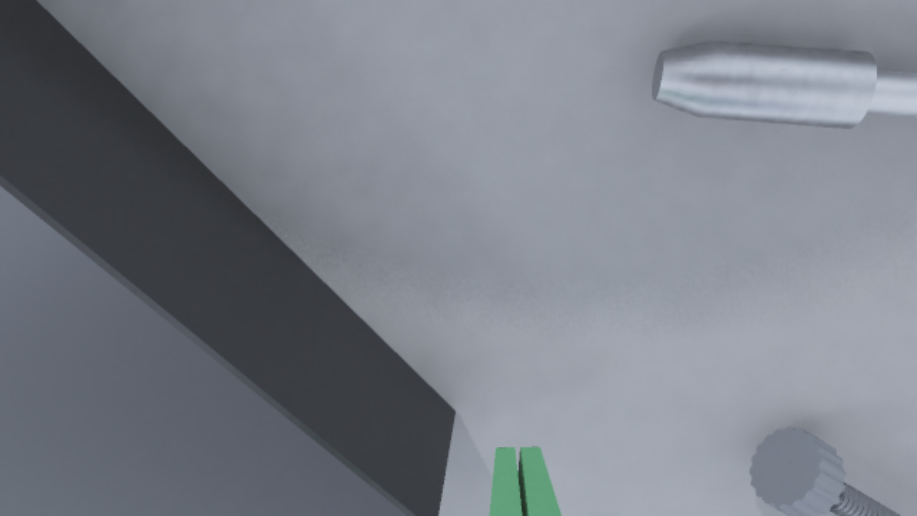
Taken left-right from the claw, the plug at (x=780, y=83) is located 3.5 cm to the right.
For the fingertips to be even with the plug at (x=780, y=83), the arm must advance 1.6 cm.
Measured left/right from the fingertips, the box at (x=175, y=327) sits 5.9 cm to the left.
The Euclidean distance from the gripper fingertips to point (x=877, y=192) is 8.2 cm.
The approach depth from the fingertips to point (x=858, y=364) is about 2.0 cm.
